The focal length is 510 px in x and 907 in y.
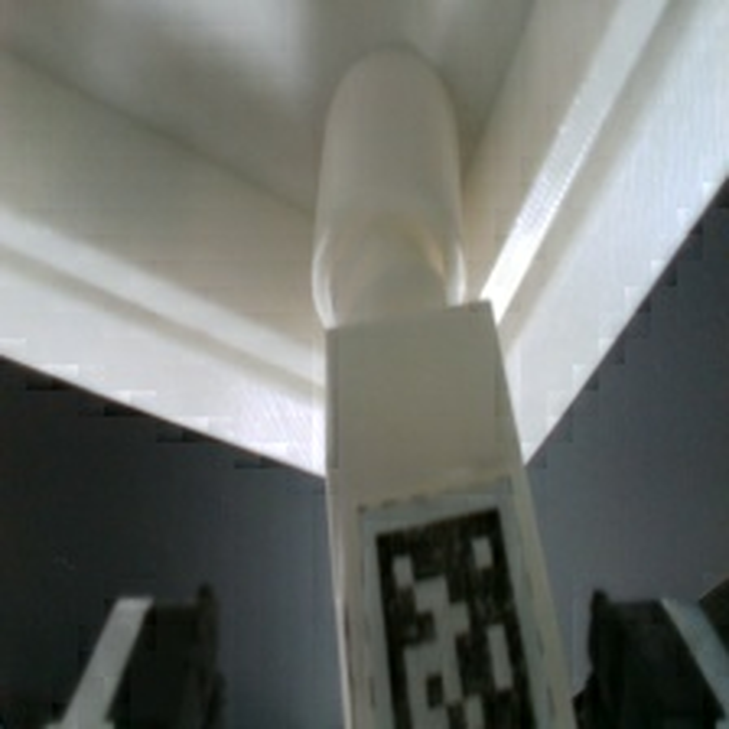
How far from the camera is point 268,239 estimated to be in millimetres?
126

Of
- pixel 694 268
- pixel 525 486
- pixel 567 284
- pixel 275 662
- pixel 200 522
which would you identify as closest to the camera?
pixel 525 486

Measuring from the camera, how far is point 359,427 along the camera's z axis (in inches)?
3.28

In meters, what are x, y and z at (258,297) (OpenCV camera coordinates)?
(-0.026, -0.008, 0.120)

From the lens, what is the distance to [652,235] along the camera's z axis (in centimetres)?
10.0

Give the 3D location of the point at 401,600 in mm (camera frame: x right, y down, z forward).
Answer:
(5, 20, 76)

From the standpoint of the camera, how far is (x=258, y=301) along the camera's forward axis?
0.119 meters

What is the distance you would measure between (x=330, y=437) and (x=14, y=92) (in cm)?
8.6

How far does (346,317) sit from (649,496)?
15.6 centimetres

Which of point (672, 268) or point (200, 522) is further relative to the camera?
point (200, 522)

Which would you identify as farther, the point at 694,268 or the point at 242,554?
the point at 242,554

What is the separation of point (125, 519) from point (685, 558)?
244 mm

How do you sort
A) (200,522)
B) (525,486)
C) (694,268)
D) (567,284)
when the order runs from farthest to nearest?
(200,522) > (694,268) > (567,284) > (525,486)

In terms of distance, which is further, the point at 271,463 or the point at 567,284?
the point at 271,463

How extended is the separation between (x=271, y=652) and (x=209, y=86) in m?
0.216

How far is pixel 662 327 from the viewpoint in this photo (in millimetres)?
157

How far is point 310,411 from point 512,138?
6.0 centimetres

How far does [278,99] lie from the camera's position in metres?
0.119

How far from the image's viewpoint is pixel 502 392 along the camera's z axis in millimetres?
86

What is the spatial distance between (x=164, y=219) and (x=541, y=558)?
89 millimetres

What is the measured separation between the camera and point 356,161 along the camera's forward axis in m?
0.104

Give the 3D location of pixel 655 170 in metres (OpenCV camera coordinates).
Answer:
(0.052, -0.019, 0.093)

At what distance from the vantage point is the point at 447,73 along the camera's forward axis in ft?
0.375
